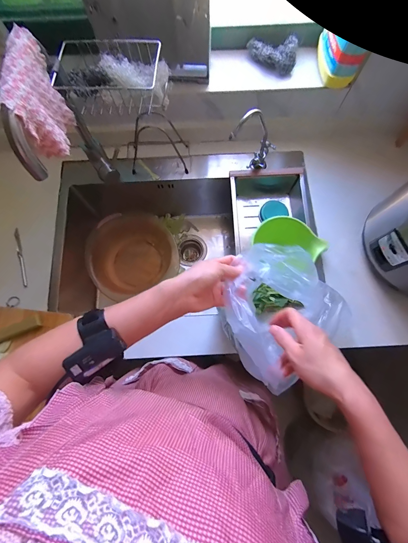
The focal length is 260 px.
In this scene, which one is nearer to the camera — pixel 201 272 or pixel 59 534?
pixel 59 534

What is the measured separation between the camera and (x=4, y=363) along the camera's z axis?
0.981ft

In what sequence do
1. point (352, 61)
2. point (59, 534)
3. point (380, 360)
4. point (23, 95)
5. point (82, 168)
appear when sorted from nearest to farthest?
point (59, 534) < point (23, 95) < point (352, 61) < point (82, 168) < point (380, 360)

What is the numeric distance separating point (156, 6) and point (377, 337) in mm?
811

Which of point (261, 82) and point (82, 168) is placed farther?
point (82, 168)

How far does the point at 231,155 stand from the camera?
2.405ft

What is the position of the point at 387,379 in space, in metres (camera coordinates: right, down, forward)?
(0.812, 0.481, 1.136)

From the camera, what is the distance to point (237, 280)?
416 millimetres

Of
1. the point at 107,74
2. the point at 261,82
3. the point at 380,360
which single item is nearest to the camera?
the point at 107,74

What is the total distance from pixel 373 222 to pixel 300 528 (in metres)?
0.58

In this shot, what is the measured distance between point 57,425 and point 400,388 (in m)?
1.32

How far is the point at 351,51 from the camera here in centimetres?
51.4

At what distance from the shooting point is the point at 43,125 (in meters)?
0.37

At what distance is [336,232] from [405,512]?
743mm

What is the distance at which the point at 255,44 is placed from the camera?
0.59 meters

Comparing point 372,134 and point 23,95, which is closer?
point 23,95

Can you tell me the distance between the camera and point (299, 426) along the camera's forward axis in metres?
1.18

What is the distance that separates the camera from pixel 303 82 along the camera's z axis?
612mm

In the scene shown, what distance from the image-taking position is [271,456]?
0.39 m

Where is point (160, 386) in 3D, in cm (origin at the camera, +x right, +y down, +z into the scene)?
(-6.9, 18.2, 40.5)

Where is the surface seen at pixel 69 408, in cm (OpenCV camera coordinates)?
(-13.0, 13.2, 24.8)

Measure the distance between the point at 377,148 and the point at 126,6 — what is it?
70.4cm

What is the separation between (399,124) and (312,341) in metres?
0.70
